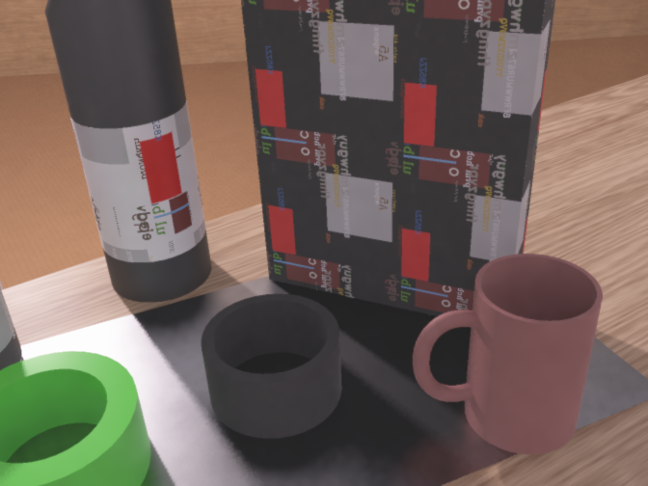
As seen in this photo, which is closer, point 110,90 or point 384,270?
point 110,90

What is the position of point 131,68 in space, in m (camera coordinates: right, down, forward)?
(-0.133, -0.120, 0.483)

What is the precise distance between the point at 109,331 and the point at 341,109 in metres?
0.251

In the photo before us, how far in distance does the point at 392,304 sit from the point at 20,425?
11.15 inches

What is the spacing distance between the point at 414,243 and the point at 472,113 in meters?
0.112

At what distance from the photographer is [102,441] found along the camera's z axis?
39.1 cm

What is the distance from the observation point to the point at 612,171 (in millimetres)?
748

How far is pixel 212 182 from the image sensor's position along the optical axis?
2287 mm

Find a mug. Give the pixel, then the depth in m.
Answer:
(521, 354), 0.396 m

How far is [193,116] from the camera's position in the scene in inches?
110.11

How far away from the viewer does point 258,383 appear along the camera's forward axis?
427mm

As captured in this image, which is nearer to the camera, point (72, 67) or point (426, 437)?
point (426, 437)

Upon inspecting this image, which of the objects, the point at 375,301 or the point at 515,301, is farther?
the point at 375,301

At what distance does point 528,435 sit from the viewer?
42.5 centimetres

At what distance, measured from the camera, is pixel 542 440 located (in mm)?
427

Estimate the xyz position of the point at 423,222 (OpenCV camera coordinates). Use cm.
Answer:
(7.2, -1.5, 51.3)

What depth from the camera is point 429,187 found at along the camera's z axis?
19.54 inches

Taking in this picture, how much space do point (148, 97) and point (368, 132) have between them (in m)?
0.158
